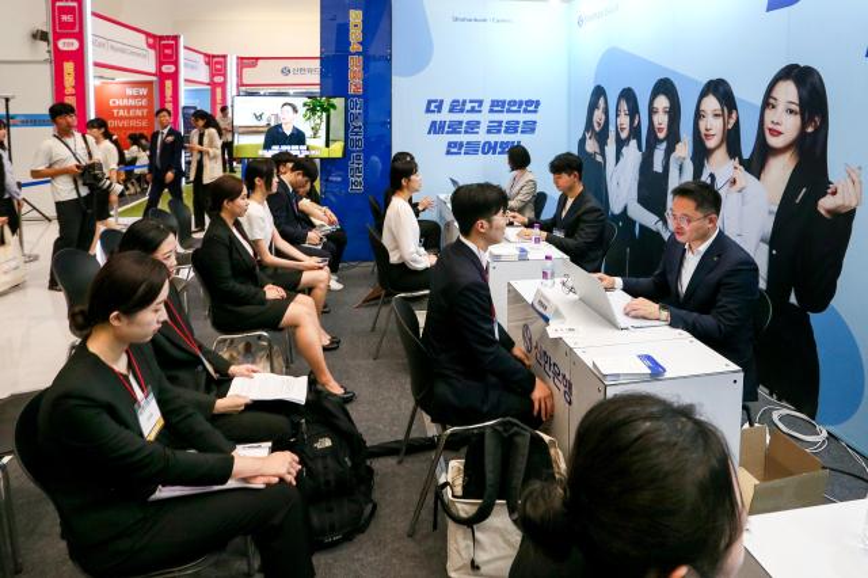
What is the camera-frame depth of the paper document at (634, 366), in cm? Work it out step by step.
Opposite edges: (595, 368), (663, 364)
Physical size parallel to the image plane ≈ 20.2 cm
Apparent size = √((663 − 595)² + (368 − 364)²) = 68 px
Focal length ≈ 640 px
Distance from the camera = focal length × physical size / apparent size = 640 × 20.2 / 68 = 190.1 cm
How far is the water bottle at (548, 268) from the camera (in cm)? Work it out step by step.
Opposite edges: (549, 254), (547, 287)
Physical size parallel to the image plane ≈ 18.2 cm
Apparent size = √((549 − 547)² + (287 − 254)²) = 33 px
Distance from the camera = focal length × physical size / apparent size = 640 × 18.2 / 33 = 353.0 cm
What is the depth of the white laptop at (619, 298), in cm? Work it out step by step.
Opposite edges: (570, 264), (652, 326)
Physical size parallel to the image plane ≈ 38.8 cm
Apparent size = √((652 − 570)² + (326 − 264)²) = 103 px
Distance from the camera = focal length × physical size / apparent size = 640 × 38.8 / 103 = 241.1 cm
